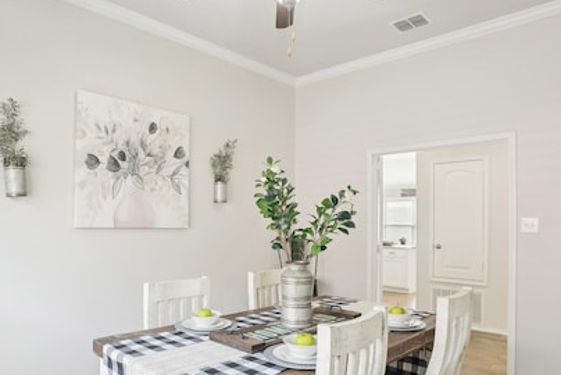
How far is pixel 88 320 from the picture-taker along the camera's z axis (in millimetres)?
2931

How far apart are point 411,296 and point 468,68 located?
4.70 m

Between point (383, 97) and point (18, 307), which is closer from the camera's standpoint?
point (18, 307)

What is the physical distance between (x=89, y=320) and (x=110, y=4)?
230 centimetres

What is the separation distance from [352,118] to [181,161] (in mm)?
1817

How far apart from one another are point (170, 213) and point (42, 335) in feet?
4.20

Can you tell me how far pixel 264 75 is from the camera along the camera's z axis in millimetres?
4490

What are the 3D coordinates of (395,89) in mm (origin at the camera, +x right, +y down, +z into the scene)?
(1057, -897, 4101)

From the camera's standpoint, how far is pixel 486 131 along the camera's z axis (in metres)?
3.53

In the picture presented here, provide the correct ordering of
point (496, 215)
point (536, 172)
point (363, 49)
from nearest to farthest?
point (536, 172) → point (363, 49) → point (496, 215)

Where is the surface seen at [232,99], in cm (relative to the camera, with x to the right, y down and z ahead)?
(-47, -83, 414)

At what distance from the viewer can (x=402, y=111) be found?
4.05 meters

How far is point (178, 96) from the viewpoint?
365 cm

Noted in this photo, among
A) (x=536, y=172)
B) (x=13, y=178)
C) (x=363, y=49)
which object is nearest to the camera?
(x=13, y=178)

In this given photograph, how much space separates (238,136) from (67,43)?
166cm

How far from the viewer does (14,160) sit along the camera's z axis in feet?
8.44

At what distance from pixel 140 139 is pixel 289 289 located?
192 centimetres

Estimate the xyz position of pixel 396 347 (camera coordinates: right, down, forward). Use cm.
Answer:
(51, 71, 184)

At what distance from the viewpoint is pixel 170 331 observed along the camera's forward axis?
1952 mm

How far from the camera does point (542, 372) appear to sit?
311 cm

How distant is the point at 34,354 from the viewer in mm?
2649

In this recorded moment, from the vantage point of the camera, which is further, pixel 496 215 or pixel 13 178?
pixel 496 215

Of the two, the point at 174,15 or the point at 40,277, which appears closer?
the point at 40,277
